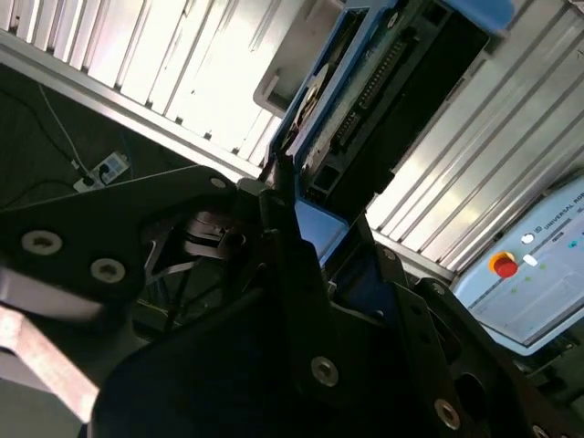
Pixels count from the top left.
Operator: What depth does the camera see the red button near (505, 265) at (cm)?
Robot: 51.2
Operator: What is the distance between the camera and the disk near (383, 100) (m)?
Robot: 0.105
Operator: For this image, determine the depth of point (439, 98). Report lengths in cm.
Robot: 10.1
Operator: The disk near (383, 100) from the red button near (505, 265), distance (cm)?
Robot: 50.4
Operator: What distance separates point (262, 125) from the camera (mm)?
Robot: 462
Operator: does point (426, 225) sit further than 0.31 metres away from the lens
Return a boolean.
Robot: true
